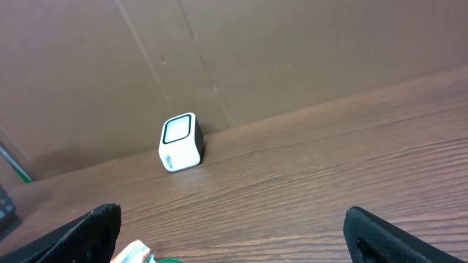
The scene depth at the boxy white scanner is 0.52 m.
Horizontally, the boxy white scanner is offset from the gripper to the left.
